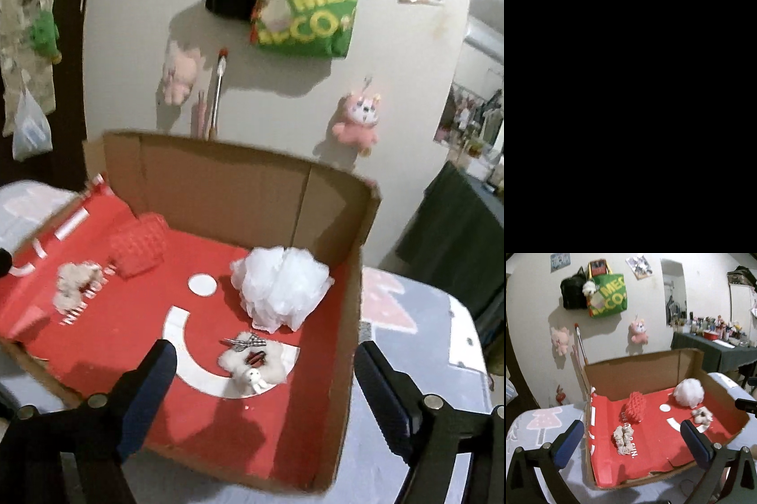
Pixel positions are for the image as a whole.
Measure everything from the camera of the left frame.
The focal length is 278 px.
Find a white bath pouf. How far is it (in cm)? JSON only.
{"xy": [281, 289], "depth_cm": 25.1}
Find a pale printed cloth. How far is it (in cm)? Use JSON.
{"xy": [408, 317], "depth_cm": 31.6}
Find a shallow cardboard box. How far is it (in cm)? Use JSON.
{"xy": [221, 173], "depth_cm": 30.1}
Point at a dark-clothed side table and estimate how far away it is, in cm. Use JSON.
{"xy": [490, 254], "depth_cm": 57.3}
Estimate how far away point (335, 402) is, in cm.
18.6
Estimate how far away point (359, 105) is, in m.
0.834
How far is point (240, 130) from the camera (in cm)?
109.0
